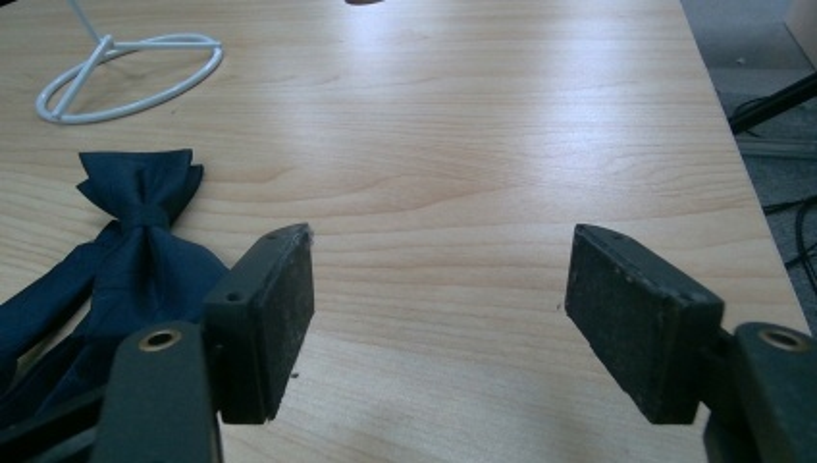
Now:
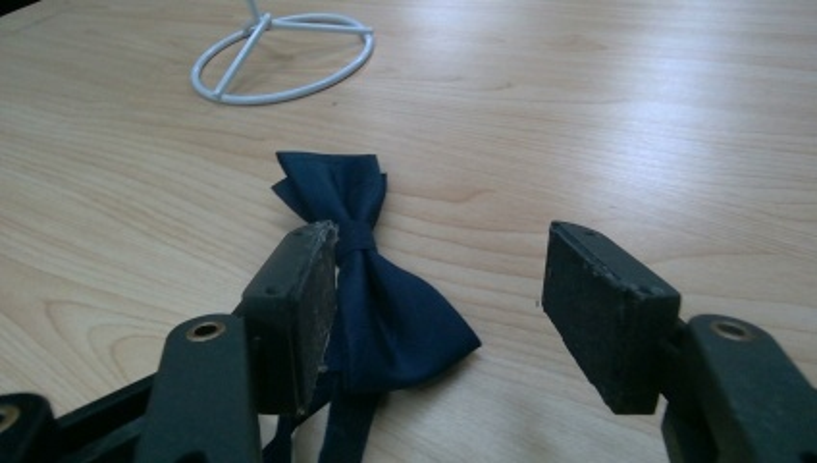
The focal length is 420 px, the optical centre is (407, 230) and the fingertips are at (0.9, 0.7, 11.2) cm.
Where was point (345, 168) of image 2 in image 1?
[155, 164]
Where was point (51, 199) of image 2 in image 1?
out of view
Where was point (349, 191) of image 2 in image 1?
[157, 183]
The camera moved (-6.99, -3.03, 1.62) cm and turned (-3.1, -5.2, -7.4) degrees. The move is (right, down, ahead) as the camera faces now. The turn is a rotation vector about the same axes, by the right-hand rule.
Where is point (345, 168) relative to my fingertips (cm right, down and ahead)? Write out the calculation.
Same point in image 1: (155, 164)
Lens distortion: small
With the camera's turn undone = (155, 164) rotated by (3.1, 5.2, 7.4) degrees = (213, 116)
Parallax in x = 213 − 345 = -132 px
Pixels from centre = 213 − 407 = -194 px
Depth = (focal length × move right − pixels from centre × move ahead) / parallax = (420 × (-6.99) − (-194) × 1.62) / (-132) = (-2935.8 − (-314.28)) / (-132) = -2621.52 / (-132) = 19.9 cm
Right of the camera = (x − centre x) × depth / focal length = (345 − 407) × 19.9 / 420 = -2.9 cm
Down from the camera = (y − centre y) × depth / focal length = (168 − 230) × 19.9 / 420 = -2.9 cm
From the fingertips = (right, down, depth) − fingertips = (-2.9, -2.9, 19.9) − (0.9, 0.7, 11.2) = (-3.8, -3.6, 8.7) cm
Between the fingers? no
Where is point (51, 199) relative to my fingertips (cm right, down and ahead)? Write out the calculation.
Same point in image 1: out of view, so can't triangulate
Depth ≈ 22.9 cm
Right of the camera ≈ -19.6 cm
Down from the camera ≈ -1.7 cm
From the fingertips = (right, down, depth) − fingertips = (-19.6, -1.7, 22.9) − (0.9, 0.7, 11.2) = (-20.5, -2.4, 11.7) cm
Between the fingers? no
